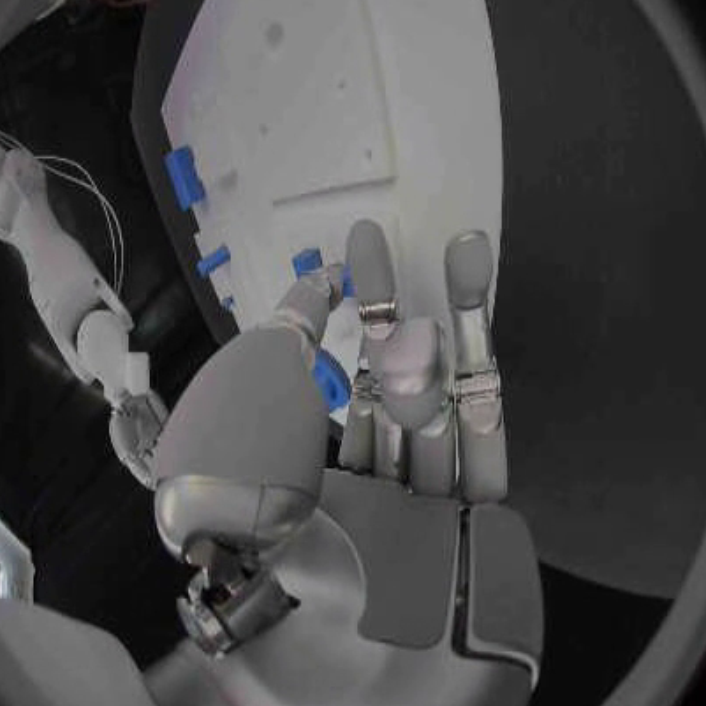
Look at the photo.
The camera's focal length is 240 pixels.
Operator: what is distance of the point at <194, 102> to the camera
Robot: 139 mm.
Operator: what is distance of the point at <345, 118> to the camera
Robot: 94 mm.
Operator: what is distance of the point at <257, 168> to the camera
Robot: 149 mm.
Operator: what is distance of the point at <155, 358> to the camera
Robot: 1073 mm.
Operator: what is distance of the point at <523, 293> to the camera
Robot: 98 mm.
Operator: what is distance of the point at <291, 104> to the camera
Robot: 104 mm.
